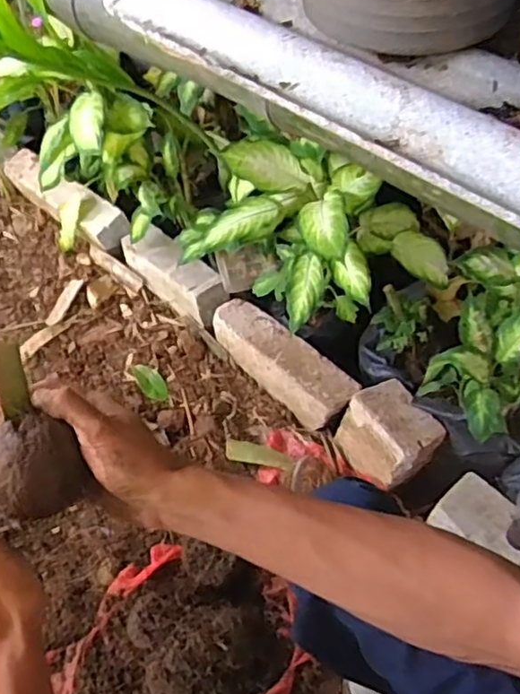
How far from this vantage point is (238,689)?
83.7 centimetres

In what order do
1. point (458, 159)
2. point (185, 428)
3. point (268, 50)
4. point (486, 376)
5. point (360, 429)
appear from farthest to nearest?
point (185, 428) > point (360, 429) > point (486, 376) > point (268, 50) > point (458, 159)

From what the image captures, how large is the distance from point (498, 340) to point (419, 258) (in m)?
0.166

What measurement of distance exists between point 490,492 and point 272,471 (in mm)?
350

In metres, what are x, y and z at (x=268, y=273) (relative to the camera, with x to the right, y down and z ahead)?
(0.015, -0.123, 1.058)

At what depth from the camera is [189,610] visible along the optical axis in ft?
2.942

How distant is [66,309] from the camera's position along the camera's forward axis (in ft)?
4.265

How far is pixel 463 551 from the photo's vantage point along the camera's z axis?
1.332ft

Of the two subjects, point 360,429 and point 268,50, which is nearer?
point 268,50

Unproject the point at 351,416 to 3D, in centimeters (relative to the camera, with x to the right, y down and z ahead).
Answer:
(14.7, 11.2, 100.0)

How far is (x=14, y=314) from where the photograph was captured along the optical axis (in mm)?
1329

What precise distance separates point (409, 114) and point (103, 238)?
94.5cm

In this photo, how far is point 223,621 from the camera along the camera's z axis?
87.4 cm

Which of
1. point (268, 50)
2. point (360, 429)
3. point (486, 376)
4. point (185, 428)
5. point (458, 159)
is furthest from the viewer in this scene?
point (185, 428)

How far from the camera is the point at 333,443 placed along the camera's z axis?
106.2cm

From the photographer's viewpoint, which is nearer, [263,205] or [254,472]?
[263,205]

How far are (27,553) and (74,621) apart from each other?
14.6 cm

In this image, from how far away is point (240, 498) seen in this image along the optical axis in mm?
427

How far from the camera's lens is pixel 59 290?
133.6cm

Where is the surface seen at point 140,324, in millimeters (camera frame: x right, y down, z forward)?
(-237, -45, 1254)

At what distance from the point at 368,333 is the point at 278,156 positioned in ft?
1.156

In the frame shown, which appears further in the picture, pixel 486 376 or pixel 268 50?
pixel 486 376
